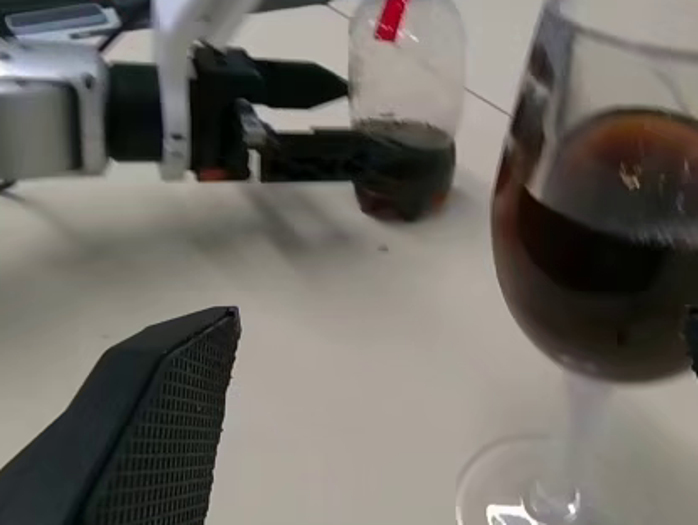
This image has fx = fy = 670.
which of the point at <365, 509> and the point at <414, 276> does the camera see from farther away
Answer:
The point at <414, 276>.
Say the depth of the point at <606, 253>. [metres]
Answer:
Approx. 0.135 meters.
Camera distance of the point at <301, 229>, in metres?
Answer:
Approx. 0.382 meters.
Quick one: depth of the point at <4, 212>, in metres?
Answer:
Approx. 0.397 meters.
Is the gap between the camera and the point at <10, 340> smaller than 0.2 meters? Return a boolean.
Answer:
False
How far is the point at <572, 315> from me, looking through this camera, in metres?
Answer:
Approx. 0.147 meters.
